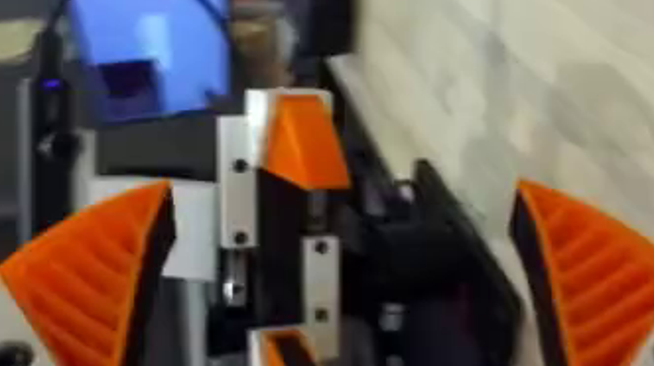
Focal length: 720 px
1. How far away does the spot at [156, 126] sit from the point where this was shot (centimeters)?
338.9
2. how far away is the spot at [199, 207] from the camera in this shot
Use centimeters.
41.4
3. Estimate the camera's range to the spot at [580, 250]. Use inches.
5.1
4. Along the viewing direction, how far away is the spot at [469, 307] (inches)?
22.1
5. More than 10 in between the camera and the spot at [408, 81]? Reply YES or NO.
YES
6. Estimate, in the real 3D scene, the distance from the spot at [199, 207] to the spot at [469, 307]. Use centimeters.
24.9
